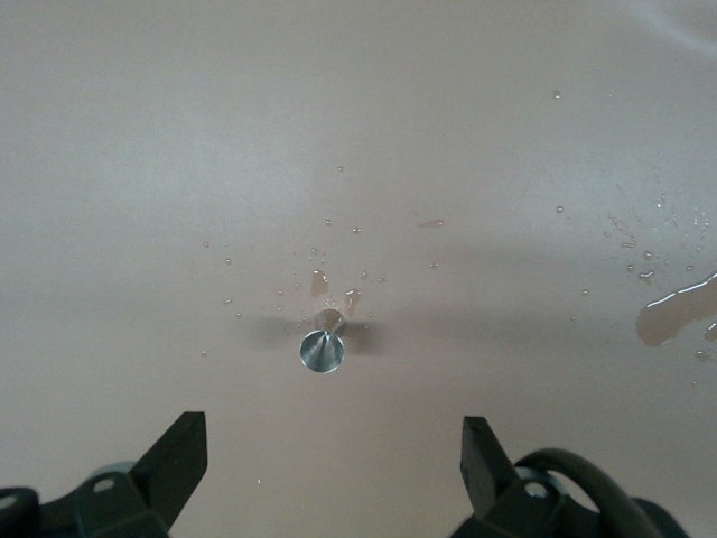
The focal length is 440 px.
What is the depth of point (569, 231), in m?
0.56
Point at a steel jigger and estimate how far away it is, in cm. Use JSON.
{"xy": [322, 342], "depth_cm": 47.5}
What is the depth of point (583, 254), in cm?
56.5
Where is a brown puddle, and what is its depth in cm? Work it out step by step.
Location: (678, 313)
Opposite edges: (672, 293), (687, 325)
Size in pixels = √((687 − 672)² + (325 − 293)²) = 35 px
Actual size ≈ 4.9 cm
Distance from the camera = focal length × actual size ÷ size in pixels = 440 × 4.9 ÷ 35 = 61.6 cm
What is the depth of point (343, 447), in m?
0.61
